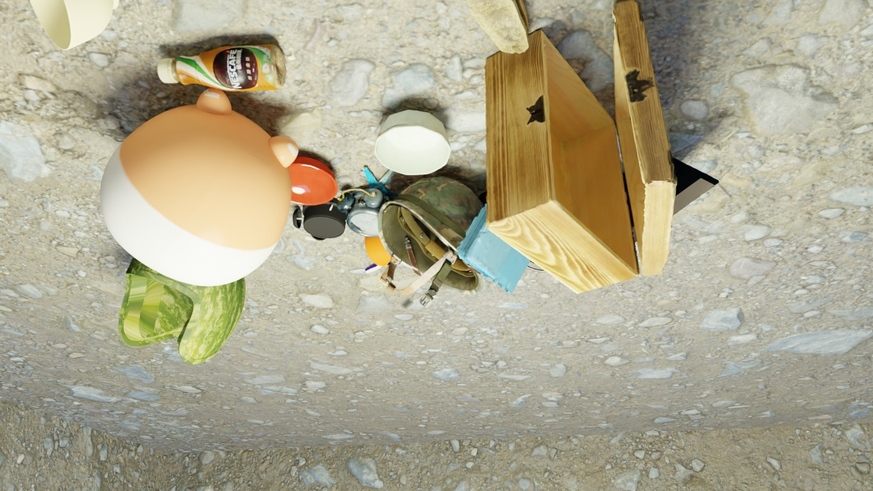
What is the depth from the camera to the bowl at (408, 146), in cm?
96.1
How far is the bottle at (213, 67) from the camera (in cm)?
85.0
